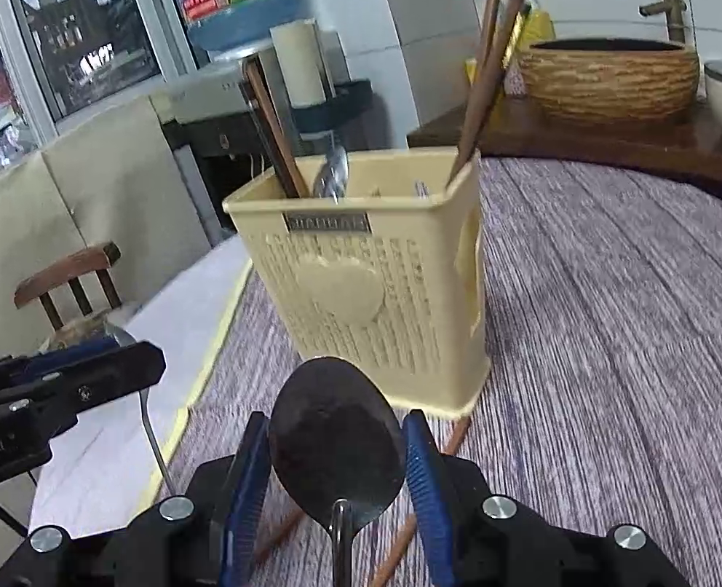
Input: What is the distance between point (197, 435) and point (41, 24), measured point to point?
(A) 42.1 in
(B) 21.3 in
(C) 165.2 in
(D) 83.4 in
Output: (A)
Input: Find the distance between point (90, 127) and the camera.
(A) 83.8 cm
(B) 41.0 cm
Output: (A)
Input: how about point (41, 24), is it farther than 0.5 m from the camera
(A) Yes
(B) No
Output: (A)
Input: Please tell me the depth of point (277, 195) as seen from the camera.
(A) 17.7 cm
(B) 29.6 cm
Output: (B)
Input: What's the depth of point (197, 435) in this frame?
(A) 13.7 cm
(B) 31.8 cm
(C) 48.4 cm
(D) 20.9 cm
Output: (B)
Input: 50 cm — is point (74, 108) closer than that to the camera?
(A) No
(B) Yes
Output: (A)
